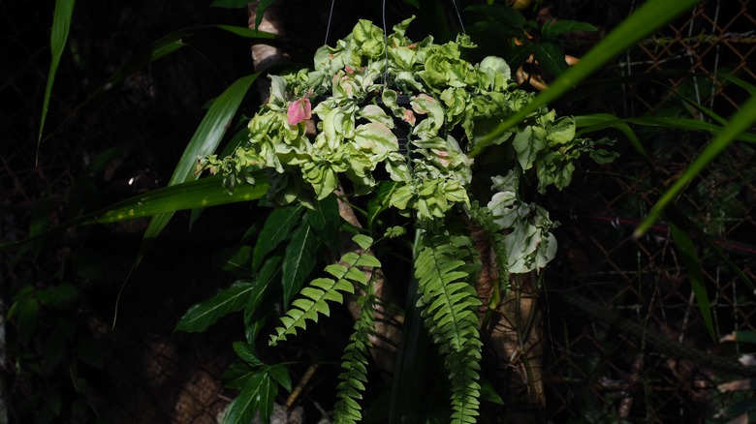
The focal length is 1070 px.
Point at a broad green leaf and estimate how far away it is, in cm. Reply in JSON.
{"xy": [201, 146], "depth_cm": 153.8}
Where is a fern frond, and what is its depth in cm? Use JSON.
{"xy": [326, 290], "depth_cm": 127.0}
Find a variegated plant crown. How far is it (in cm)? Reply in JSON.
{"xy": [431, 137], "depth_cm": 120.8}
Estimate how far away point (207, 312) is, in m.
1.67
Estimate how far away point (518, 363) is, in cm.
163.9
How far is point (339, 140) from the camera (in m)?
1.19
